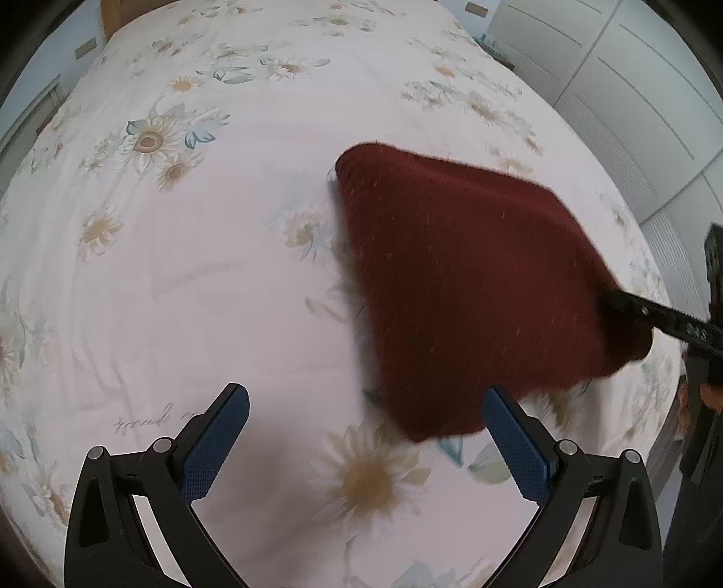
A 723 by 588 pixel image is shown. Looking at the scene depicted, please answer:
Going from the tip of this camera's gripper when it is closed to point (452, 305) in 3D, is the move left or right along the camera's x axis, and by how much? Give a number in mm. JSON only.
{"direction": "right", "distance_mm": 56}

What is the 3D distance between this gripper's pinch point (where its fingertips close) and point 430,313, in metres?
0.07

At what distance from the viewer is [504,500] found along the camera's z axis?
0.19 meters

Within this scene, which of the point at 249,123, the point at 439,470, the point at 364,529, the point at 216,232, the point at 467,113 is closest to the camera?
the point at 364,529

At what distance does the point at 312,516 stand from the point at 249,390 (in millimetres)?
110

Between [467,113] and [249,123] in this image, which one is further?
[467,113]

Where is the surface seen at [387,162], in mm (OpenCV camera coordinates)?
(20, -116, 207)

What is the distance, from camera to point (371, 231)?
0.646ft

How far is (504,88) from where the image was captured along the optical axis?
502 millimetres

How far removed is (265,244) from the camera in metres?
0.23

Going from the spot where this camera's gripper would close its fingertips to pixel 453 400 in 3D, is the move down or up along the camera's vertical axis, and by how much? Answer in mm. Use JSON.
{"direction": "down", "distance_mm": 24}

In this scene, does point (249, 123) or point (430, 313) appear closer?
point (430, 313)

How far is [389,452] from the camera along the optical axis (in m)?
0.19

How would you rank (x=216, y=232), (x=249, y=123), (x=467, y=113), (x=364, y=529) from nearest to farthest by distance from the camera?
(x=364, y=529), (x=216, y=232), (x=249, y=123), (x=467, y=113)

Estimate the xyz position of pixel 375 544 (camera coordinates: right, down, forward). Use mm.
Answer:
(9, 193, 162)

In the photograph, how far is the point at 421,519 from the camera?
0.577ft

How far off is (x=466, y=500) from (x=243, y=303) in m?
0.25

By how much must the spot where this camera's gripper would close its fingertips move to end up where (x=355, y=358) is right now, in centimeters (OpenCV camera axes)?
(-0.6, 0.6, 7.8)

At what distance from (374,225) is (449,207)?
58 millimetres

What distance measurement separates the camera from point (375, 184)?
20.1 centimetres

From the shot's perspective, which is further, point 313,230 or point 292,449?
point 313,230

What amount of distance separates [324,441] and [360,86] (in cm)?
49.2

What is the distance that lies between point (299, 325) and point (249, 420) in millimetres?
83

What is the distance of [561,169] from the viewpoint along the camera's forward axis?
37.9 cm

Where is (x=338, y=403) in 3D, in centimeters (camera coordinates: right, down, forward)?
(-1.9, 7.3, 19.6)

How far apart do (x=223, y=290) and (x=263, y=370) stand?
0.07 m

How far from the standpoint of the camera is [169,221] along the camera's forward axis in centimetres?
22.0
